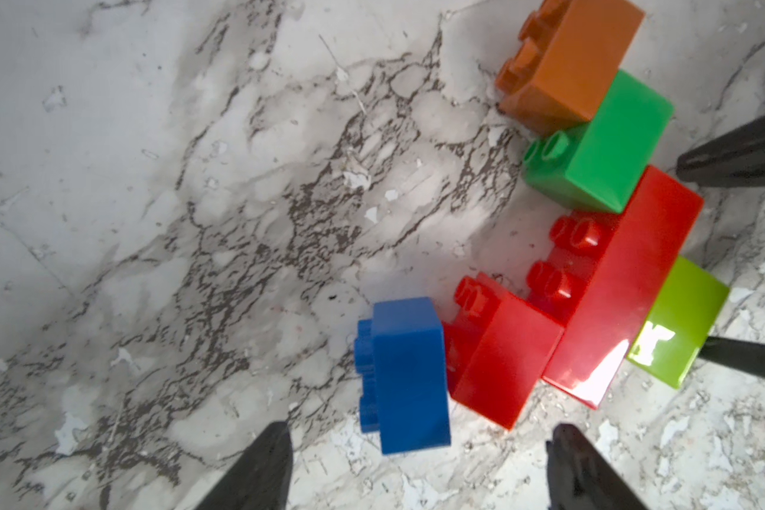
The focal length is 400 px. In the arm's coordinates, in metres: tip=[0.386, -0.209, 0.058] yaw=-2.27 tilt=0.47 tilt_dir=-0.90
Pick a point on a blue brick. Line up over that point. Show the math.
Blue brick: at (398, 346)
Going straight down, the gripper lands at: (414, 420)
Error right in the image ≈ -0.004 m
Error up in the image ≈ 0.019 m
Image right, in the arm's axes = (cos(yaw), sin(yaw)) = (cos(-2.27), sin(-2.27)) = (-0.644, -0.765)
Image up, in the arm's axes = (-sin(yaw), cos(yaw)) = (0.765, -0.644)
Move = error right × image right + error up × image up = -0.004 × (-0.644, -0.765) + 0.019 × (0.765, -0.644) = (0.017, -0.009) m
Goal = tip + move = (0.386, -0.209) + (0.017, -0.009) = (0.403, -0.218) m
Length of the move = √(0.017² + (-0.009)²) = 0.019 m
Lined up before moving (within 0.02 m)? 0.019 < 0.02, so yes
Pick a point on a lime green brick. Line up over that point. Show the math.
Lime green brick: at (690, 301)
Going straight down, the gripper lands at: (414, 420)
Error right in the image ≈ 0.085 m
Error up in the image ≈ 0.026 m
Image right, in the arm's axes = (cos(yaw), sin(yaw)) = (cos(-2.27), sin(-2.27)) = (-0.644, -0.765)
Image up, in the arm's axes = (-sin(yaw), cos(yaw)) = (0.765, -0.644)
Move = error right × image right + error up × image up = 0.085 × (-0.644, -0.765) + 0.026 × (0.765, -0.644) = (-0.035, -0.082) m
Goal = tip + move = (0.386, -0.209) + (-0.035, -0.082) = (0.351, -0.291) m
Length of the move = √((-0.035)² + (-0.082)²) = 0.089 m
Lined up before moving (within 0.02 m)? 0.089 ≥ 0.02, so no
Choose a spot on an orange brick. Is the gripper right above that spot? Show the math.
Orange brick: at (575, 38)
Going straight down, the gripper lands at: (414, 420)
Error right in the image ≈ 0.044 m
Error up in the image ≈ 0.094 m
Image right, in the arm's axes = (cos(yaw), sin(yaw)) = (cos(-2.27), sin(-2.27)) = (-0.644, -0.765)
Image up, in the arm's axes = (-sin(yaw), cos(yaw)) = (0.765, -0.644)
Move = error right × image right + error up × image up = 0.044 × (-0.644, -0.765) + 0.094 × (0.765, -0.644) = (0.044, -0.094) m
Goal = tip + move = (0.386, -0.209) + (0.044, -0.094) = (0.430, -0.303) m
Length of the move = √(0.044² + (-0.094)²) = 0.104 m
Lined up (within 0.02 m)? 0.104 ≥ 0.02, so no
